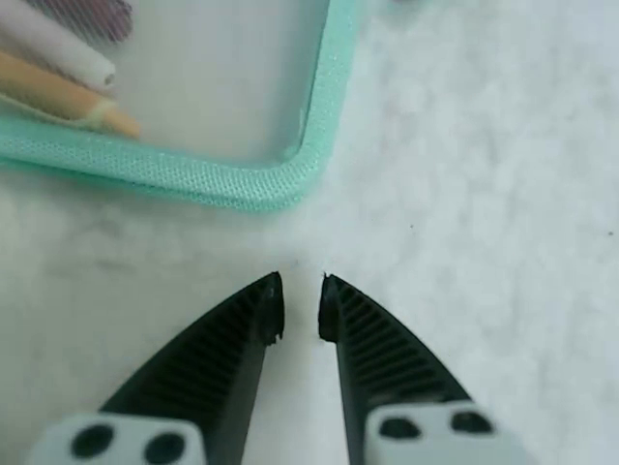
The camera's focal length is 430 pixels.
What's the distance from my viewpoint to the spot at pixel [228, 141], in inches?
~6.4 in
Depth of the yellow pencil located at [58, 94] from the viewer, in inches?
~5.8 in
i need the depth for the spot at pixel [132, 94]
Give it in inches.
~6.4 in
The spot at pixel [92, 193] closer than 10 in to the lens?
Yes
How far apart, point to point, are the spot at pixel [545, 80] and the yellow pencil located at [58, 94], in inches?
~7.3 in
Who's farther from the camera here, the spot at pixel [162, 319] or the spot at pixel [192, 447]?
The spot at pixel [162, 319]
